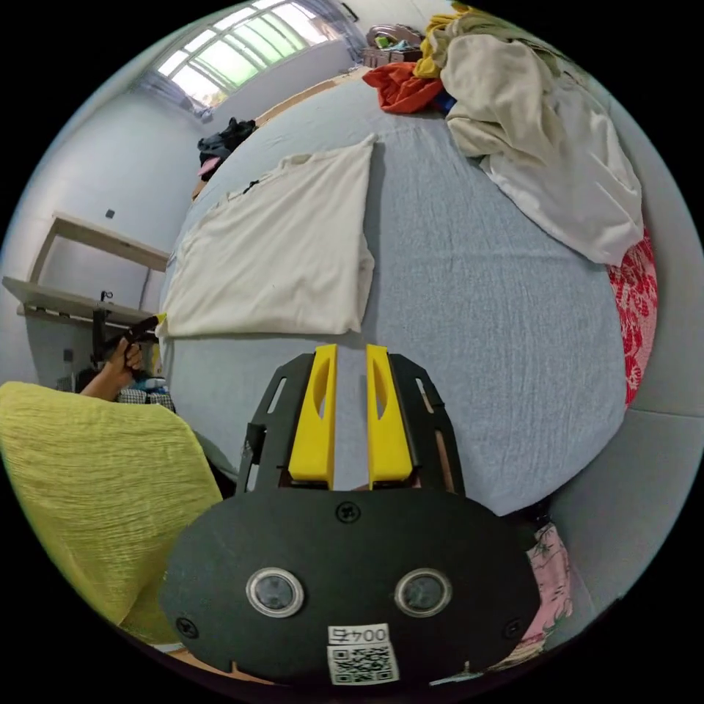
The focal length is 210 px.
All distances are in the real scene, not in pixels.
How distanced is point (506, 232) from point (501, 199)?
7.2cm

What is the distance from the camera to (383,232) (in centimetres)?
28.5

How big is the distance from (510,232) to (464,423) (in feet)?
0.91

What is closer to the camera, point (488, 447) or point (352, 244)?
point (488, 447)

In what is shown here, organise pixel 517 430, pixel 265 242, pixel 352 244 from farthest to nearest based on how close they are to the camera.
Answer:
pixel 265 242 > pixel 352 244 > pixel 517 430

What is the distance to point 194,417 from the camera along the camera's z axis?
0.43 m

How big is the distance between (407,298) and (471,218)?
0.17 m

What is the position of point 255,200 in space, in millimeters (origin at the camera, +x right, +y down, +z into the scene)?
(-265, -426, 422)

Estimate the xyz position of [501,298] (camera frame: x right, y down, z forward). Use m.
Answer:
(0.189, -0.076, 0.216)

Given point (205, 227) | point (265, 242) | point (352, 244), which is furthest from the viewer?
point (205, 227)

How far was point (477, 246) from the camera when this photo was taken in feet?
0.75

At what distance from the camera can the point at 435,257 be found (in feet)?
0.83

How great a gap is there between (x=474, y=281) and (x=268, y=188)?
1.827 feet

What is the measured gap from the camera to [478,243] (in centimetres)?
22.9

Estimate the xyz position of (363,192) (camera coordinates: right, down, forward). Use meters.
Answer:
(0.016, -0.272, 0.273)

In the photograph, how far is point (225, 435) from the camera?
37.9cm

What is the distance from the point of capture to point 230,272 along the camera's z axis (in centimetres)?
40.4

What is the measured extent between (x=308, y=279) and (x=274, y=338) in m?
0.12

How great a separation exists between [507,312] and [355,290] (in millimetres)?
202

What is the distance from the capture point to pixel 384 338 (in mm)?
270

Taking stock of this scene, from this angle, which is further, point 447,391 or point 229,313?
point 229,313

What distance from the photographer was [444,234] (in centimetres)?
24.9
